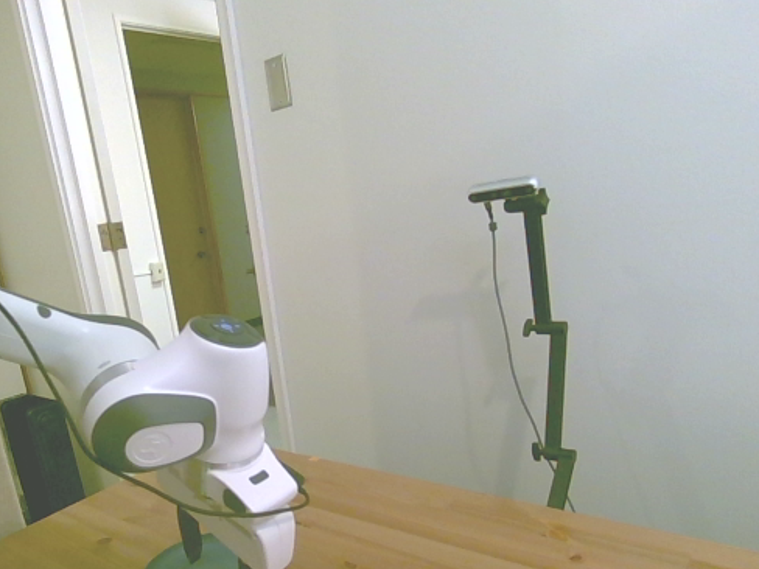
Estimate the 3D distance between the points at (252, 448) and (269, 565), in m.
0.12
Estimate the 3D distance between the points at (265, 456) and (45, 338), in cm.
24.1
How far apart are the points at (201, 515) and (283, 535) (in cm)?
11.5
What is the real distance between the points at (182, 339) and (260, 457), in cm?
15.4
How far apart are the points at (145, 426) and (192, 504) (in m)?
0.21
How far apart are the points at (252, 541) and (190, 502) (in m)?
0.10
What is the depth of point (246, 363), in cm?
54.9
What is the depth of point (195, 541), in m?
0.74
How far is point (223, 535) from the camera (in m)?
0.66
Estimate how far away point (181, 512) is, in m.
0.73
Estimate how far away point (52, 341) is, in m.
0.56
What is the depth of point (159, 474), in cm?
71.9
